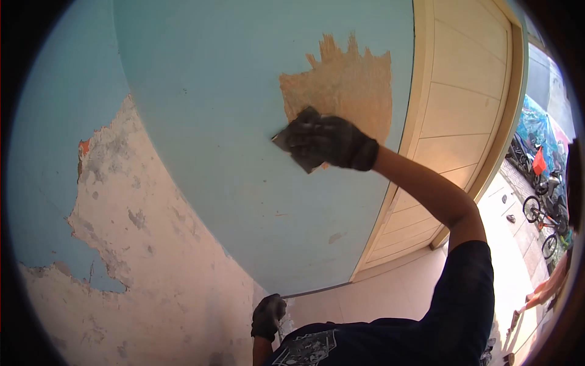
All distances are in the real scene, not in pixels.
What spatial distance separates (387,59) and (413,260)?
1.93 m

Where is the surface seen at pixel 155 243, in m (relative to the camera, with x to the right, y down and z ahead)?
(-0.283, 0.119, 0.293)

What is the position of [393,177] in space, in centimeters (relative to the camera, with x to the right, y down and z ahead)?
(20.4, -1.7, 34.6)

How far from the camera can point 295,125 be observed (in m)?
0.37

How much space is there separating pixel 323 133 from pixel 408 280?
2236 mm

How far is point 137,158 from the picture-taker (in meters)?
0.28

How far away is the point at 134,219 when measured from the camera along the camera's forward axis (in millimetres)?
249

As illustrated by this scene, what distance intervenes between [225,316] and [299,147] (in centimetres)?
58.4

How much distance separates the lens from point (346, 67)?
0.30 m

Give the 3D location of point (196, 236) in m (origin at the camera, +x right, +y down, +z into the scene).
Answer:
(-0.282, 0.147, 0.477)

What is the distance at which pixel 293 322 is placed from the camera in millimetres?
1228

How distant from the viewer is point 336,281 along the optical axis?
1.19m

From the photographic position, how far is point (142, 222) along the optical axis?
0.883 ft

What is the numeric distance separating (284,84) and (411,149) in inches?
20.21

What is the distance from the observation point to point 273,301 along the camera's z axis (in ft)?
1.62

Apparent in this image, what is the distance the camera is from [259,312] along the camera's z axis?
46.2cm

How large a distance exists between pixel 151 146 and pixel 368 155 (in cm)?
47.2

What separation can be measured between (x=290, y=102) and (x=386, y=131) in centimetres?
24.7
